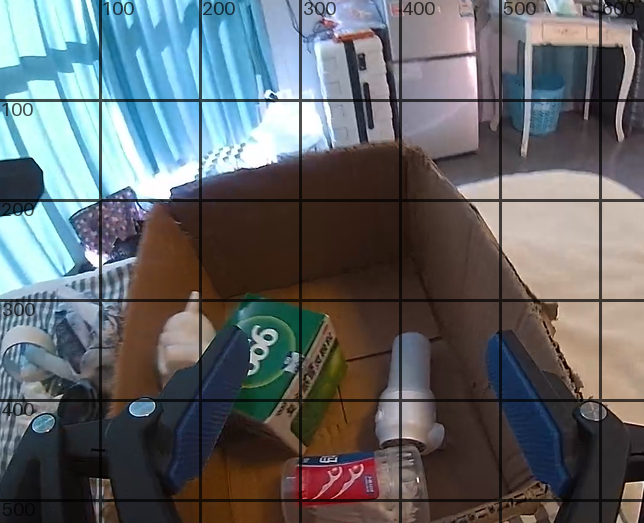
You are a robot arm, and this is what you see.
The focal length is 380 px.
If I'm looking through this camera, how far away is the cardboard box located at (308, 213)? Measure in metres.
0.33 metres
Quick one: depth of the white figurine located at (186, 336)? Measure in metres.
0.22 metres
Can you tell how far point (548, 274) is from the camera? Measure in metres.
0.34 metres
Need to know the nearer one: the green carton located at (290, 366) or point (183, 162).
The green carton located at (290, 366)
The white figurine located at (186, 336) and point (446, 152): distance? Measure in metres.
1.72 metres
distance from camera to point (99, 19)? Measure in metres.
1.44 metres
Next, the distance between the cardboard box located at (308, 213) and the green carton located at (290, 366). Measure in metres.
0.14 metres
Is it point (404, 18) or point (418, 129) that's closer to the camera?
Point (404, 18)
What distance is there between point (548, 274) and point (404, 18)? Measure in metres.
1.37 metres
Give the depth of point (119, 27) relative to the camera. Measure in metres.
1.52 metres
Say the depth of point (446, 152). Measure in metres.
1.69 metres
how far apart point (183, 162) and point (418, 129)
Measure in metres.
1.37 metres
